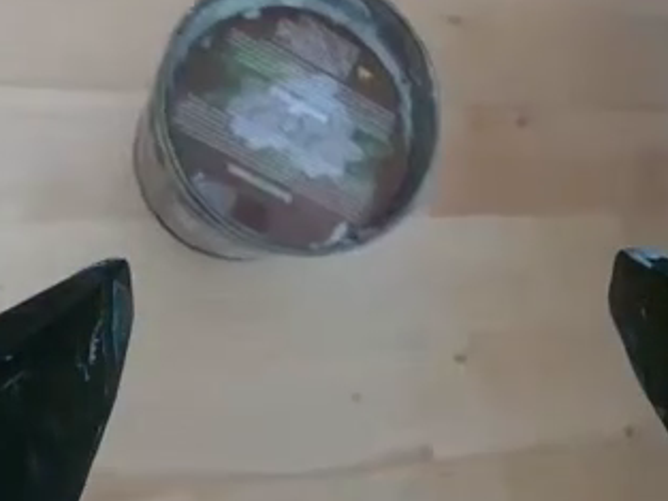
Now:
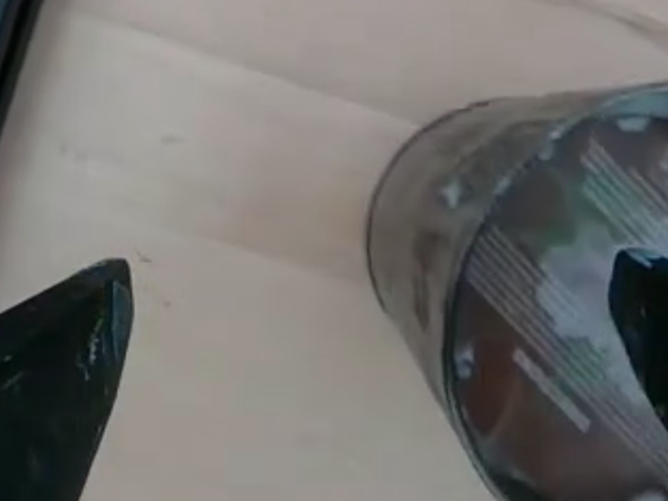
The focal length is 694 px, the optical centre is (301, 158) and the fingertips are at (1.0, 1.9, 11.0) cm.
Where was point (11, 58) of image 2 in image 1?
out of view
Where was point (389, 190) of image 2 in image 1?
[141, 142]
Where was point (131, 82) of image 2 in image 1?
out of view
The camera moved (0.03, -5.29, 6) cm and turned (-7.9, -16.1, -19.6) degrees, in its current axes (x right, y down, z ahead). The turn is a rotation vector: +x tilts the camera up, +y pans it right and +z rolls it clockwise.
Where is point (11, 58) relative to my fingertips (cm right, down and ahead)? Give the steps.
Match in image 1: out of view, so can't triangulate
Depth by eye: about 17.4 cm
Right of the camera = (x - centre x) * depth / focal length = (11 - 301) * 17.4 / 694 = -7.3 cm
Down from the camera = (y - centre y) * depth / focal length = (58 - 158) * 17.4 / 694 = -2.5 cm
From the fingertips = (right, down, depth) - fingertips = (-7.3, -2.5, 17.4) - (1.0, 1.9, 11.0) = (-8.3, -4.4, 6.4) cm
Between the fingers? no
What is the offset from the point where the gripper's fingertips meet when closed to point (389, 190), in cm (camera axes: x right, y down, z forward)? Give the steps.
Match in image 1: (141, 142)
Lens distortion: small
With the camera's turn undone = (141, 142) rotated by (7.9, 16.1, 19.6) degrees = (365, 28)
Shift in y = 28 - 190 = -162 px
Pixels from centre = 28 - 158 = -130 px
Depth = (focal length * move down - pixels from centre * move ahead) / shift = (694 * (-5.29) - (-130) * 6) / (-162) = (-3671.26 - (-780)) / (-162) = -2891.26 / (-162) = 17.8 cm
Right of the camera = (x - centre x) * depth / focal length = (389 - 301) * 17.8 / 694 = 2.3 cm
Down from the camera = (y - centre y) * depth / focal length = (190 - 158) * 17.8 / 694 = 0.8 cm
From the fingertips = (right, down, depth) - fingertips = (2.3, 0.8, 17.8) - (1.0, 1.9, 11.0) = (1.3, -1.1, 6.8) cm
Between the fingers? no
